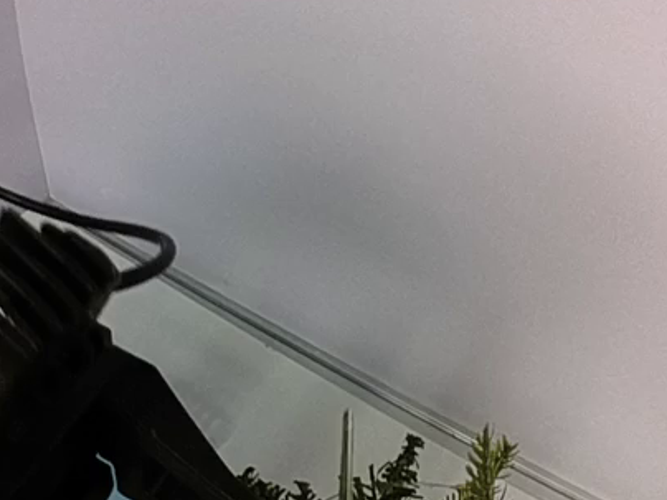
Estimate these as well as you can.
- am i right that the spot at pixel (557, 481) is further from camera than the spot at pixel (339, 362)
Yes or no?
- no
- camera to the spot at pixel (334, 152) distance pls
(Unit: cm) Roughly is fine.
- about 54 cm
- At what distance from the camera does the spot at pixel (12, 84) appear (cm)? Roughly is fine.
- about 73 cm
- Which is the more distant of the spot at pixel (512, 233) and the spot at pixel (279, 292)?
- the spot at pixel (279, 292)
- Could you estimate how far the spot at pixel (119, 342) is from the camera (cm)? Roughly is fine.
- about 65 cm
